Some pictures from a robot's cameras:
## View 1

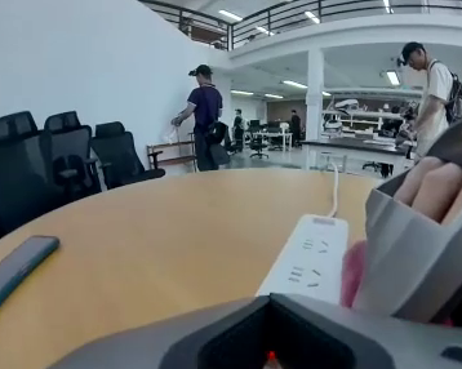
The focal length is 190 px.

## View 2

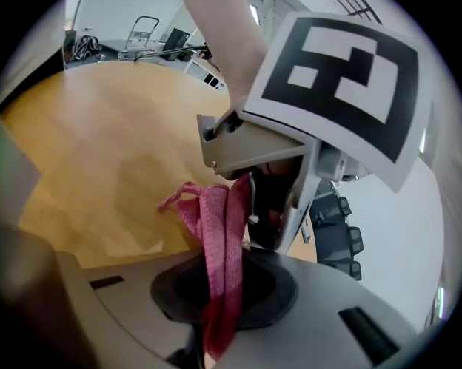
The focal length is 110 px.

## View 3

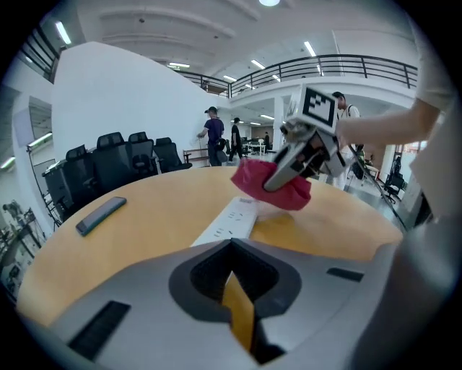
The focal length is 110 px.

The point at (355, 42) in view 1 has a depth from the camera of two hundred sixty-three centimetres.
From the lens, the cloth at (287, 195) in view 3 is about nineteen centimetres away.
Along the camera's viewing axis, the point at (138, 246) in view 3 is fourteen centimetres out.
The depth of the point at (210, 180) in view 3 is forty-two centimetres.
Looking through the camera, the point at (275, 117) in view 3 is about three hundred nineteen centimetres away.
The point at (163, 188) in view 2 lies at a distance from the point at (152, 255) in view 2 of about nine centimetres.
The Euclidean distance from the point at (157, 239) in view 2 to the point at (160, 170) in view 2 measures ten centimetres.
